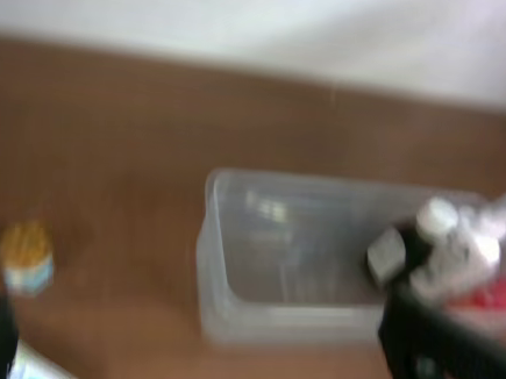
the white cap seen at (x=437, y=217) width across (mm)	39
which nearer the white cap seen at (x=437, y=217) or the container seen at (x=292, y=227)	white cap
